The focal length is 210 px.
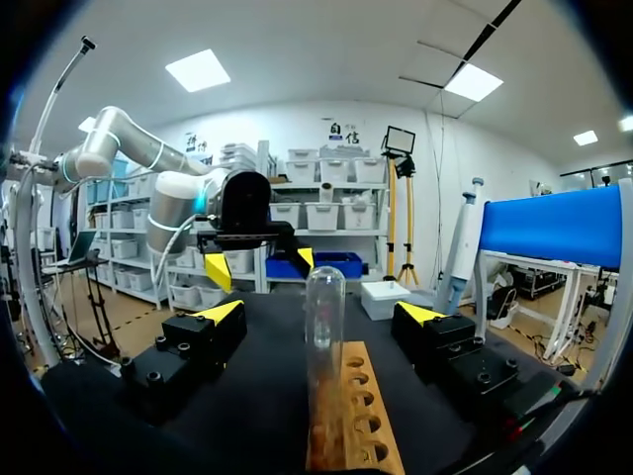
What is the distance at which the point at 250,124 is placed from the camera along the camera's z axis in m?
2.34

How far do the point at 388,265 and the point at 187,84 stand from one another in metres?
2.88

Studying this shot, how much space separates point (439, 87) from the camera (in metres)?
1.72

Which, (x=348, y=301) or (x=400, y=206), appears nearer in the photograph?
(x=348, y=301)

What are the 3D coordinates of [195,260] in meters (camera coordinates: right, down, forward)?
(-1.297, 0.308, 1.869)

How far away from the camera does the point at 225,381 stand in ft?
0.76

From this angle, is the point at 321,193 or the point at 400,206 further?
the point at 400,206

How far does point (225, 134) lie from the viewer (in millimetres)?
2340

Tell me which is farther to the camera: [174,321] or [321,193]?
[321,193]

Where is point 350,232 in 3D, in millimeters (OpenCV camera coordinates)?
(259, 9, 1794)

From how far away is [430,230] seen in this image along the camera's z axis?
2310 mm

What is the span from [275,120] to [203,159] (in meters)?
1.08

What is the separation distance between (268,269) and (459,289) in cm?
170.1

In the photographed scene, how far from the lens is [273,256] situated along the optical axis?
2084mm

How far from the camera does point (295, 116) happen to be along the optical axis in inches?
91.77

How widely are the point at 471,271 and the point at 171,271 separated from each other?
2.50 metres

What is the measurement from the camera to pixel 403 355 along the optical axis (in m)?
0.31

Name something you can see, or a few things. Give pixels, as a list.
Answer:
- test tube [323,328]
